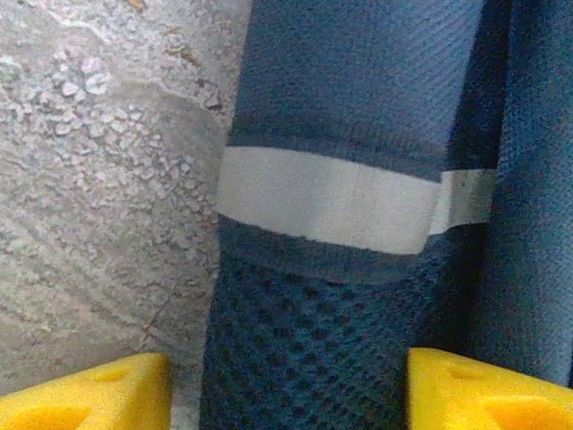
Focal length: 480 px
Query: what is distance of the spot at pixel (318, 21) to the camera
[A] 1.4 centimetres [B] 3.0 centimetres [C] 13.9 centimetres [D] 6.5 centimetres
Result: D
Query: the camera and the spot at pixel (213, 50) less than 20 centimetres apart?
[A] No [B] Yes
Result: B
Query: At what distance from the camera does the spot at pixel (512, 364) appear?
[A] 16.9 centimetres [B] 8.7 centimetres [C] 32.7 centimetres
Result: B
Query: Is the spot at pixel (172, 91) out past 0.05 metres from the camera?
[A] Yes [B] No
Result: A
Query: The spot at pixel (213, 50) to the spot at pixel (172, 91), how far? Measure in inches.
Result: 0.4 inches.
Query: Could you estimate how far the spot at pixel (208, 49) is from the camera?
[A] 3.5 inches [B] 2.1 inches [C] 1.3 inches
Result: A
